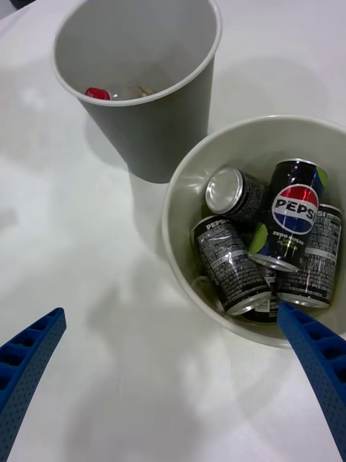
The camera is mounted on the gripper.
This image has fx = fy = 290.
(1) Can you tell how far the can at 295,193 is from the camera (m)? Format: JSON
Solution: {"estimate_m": 0.276}
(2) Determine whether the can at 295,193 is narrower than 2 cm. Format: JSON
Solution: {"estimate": false}
